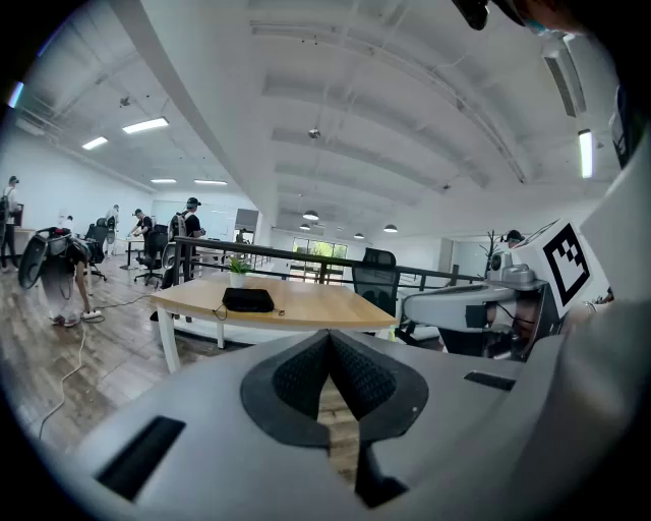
Input: Along the viewing direction, how far away is pixel x=322, y=171 (m)? Digits only.
Output: 4.35
Input: Of pixel x=239, y=181 and pixel x=286, y=193, which is a longer way from the camera?
Output: pixel x=286, y=193
Input: Could you check if pixel x=439, y=216 is closer to the camera than 3 m?
Output: no
Input: I'm wondering how far pixel x=273, y=180 is from pixel x=322, y=171. In m, please. Digits only.
Output: 1.68
Input: closer one? pixel x=273, y=180 / pixel x=424, y=137
Output: pixel x=424, y=137
Input: Depth estimate for pixel x=360, y=271, please. In m, please. Digits only.
Output: 1.35
Input: How far apart are pixel x=239, y=181 and pixel x=424, y=137 in real space, point to point (m)? Digits only.
Output: 3.72
